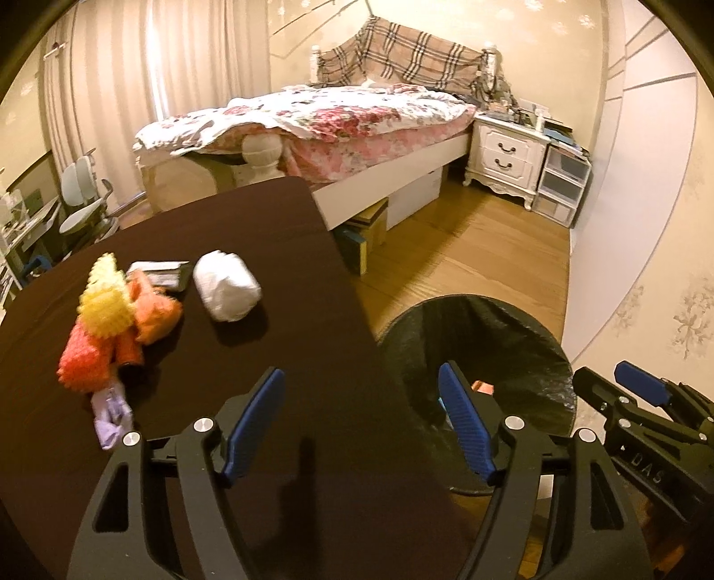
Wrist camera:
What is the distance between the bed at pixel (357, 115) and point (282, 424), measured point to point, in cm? 83.3 cm
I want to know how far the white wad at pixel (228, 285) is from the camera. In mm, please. 159 mm
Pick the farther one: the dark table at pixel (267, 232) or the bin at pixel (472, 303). the bin
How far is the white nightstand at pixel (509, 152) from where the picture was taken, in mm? 1361 mm
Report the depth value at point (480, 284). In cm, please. 104.7 cm
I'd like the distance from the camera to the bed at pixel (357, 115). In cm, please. 68.5 cm
